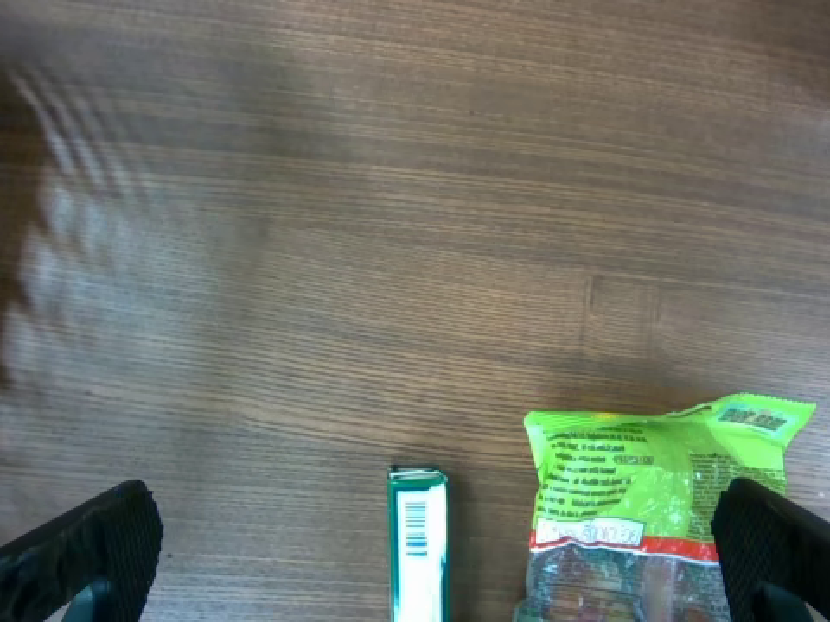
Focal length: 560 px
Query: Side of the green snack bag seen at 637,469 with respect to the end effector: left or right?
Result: Right
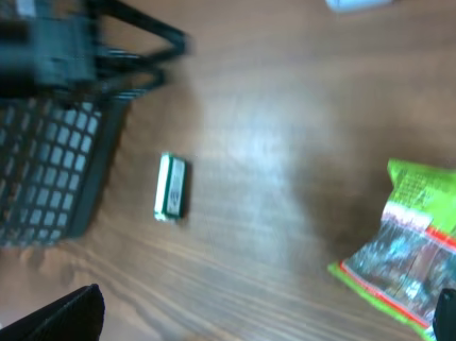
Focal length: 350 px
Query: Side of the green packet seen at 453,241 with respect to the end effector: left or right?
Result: Right
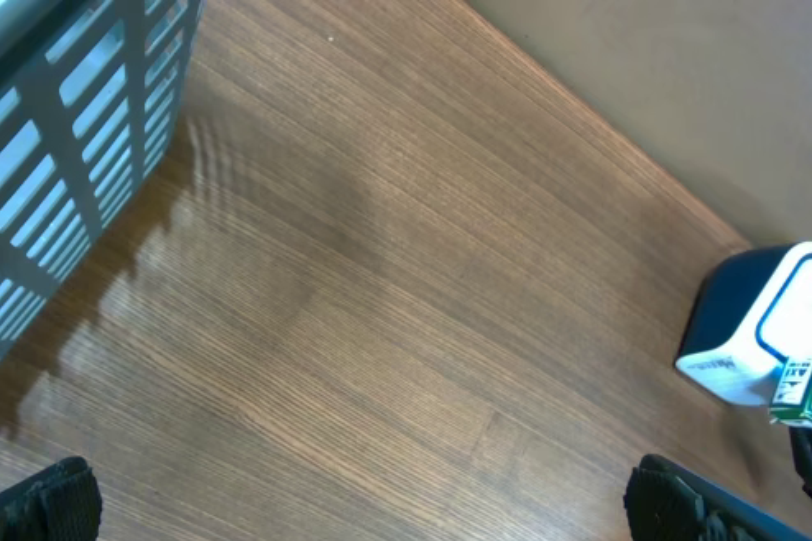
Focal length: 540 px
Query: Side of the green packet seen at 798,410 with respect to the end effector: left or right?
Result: Right
